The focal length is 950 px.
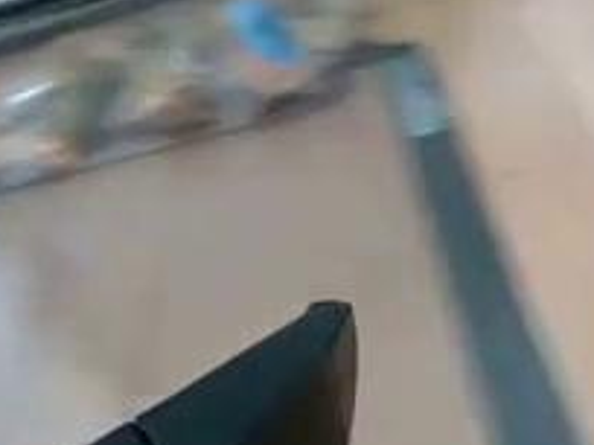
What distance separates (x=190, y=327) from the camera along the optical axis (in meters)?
0.354

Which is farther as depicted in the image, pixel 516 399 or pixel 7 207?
pixel 7 207

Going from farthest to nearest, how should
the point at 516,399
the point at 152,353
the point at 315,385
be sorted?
the point at 152,353, the point at 516,399, the point at 315,385

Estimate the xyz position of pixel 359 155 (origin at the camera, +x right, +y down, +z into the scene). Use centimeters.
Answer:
(2.8, -2.9, 41.2)

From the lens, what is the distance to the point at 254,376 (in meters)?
0.085

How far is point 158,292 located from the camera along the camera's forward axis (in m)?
0.381

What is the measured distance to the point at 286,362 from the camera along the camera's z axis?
89mm

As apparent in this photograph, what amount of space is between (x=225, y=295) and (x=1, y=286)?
11.5 cm

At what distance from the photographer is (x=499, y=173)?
1.182 ft

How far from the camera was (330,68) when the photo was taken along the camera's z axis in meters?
0.499

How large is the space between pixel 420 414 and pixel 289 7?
1.223 feet

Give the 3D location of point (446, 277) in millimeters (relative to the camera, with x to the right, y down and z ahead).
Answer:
(52, 19, 321)

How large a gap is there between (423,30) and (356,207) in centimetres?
15.9

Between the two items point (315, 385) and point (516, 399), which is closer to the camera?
point (315, 385)

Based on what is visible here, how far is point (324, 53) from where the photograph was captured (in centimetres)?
51.7

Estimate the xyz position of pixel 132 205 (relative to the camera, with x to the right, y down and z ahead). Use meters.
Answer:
(-0.070, -0.008, 0.448)

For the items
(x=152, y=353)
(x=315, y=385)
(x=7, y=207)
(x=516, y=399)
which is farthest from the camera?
(x=7, y=207)

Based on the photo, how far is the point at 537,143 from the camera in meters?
0.368

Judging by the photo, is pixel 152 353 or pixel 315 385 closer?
pixel 315 385

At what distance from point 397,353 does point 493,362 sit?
0.110ft

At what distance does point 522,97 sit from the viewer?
40.3 centimetres

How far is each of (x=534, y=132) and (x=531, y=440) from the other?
16.0 centimetres

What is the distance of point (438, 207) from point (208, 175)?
0.415ft
